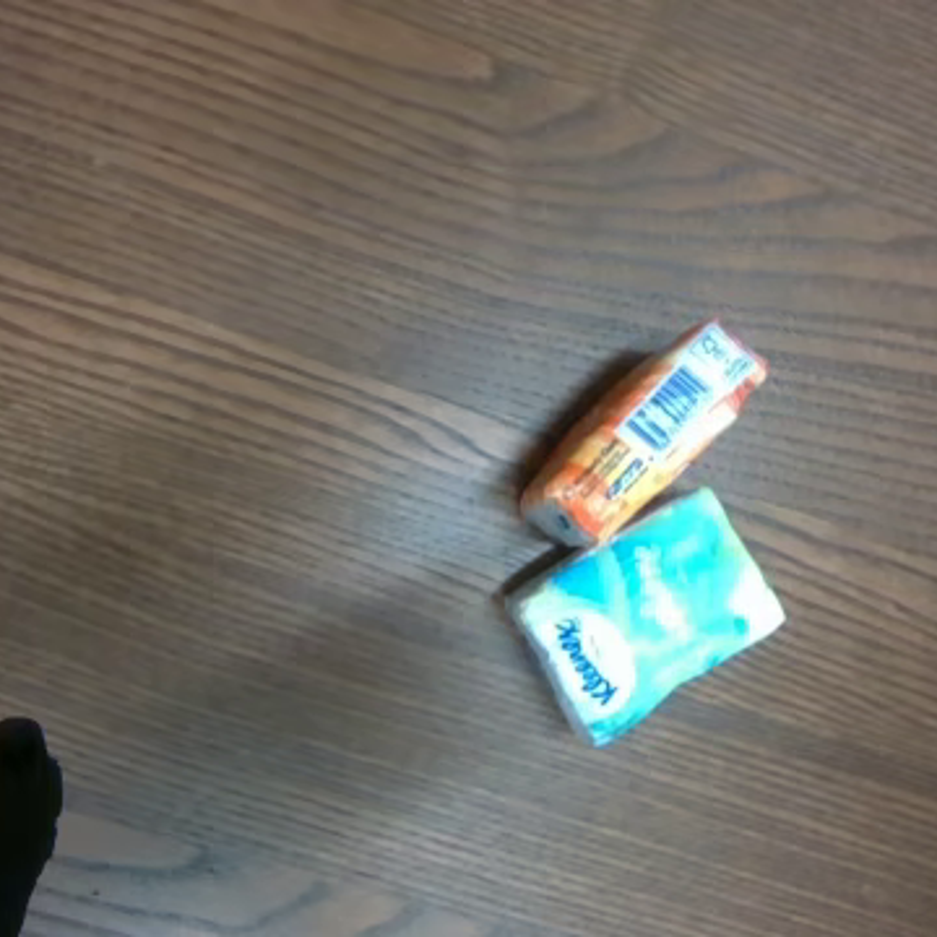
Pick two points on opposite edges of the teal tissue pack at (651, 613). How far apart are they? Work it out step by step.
True span ≈ 7.4 cm
Opposite edges: (546, 676), (747, 556)
Span in the image = sqrt((747 - 546)^2 + (676 - 556)^2) = 234 px
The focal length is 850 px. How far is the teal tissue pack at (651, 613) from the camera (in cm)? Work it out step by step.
Depth = focal length * true span / span in the image = 850 * 7.4 / 234 = 26.9 cm
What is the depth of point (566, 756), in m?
0.29
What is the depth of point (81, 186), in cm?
27.8
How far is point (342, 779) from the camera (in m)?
0.28
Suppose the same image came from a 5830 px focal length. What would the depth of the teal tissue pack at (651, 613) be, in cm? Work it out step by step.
Depth = focal length * true span / span in the image = 5830 * 7.4 / 234 = 184.4 cm
